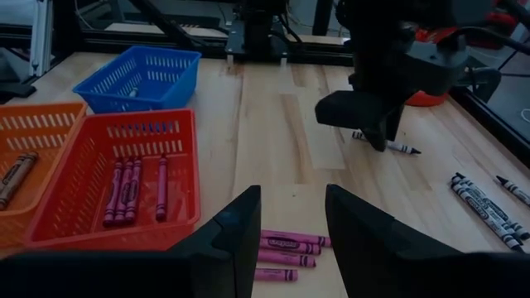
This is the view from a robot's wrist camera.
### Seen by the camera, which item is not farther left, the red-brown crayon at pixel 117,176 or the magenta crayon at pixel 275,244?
the magenta crayon

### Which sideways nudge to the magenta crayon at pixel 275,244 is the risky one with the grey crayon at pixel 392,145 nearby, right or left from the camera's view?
right

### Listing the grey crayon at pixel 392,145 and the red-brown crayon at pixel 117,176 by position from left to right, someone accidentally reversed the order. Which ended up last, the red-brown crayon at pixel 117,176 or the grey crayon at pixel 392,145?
the red-brown crayon

